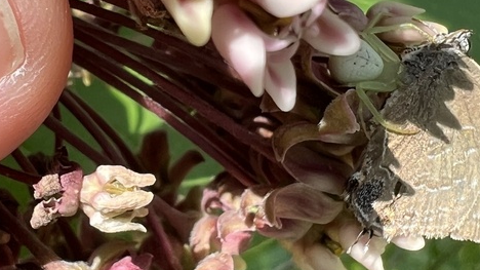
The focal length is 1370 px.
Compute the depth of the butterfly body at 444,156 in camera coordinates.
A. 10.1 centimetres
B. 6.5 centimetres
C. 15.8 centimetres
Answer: A.
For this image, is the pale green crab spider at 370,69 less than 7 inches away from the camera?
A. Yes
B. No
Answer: A.
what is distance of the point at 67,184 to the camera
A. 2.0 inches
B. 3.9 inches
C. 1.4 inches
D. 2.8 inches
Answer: B.
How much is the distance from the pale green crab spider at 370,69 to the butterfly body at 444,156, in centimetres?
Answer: 1.1 centimetres
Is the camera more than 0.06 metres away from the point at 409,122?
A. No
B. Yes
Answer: B.
